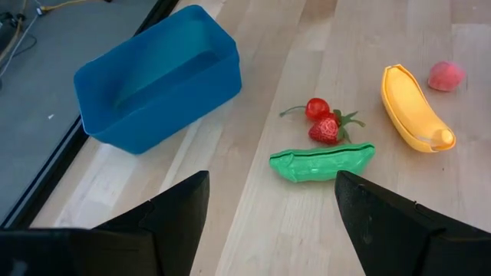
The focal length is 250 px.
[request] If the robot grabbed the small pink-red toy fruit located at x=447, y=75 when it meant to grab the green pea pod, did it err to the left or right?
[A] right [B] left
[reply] A
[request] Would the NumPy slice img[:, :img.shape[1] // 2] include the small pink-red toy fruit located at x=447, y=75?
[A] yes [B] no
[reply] B
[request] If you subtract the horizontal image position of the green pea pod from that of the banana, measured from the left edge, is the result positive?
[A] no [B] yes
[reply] B
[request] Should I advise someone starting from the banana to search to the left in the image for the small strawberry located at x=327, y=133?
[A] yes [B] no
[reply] A
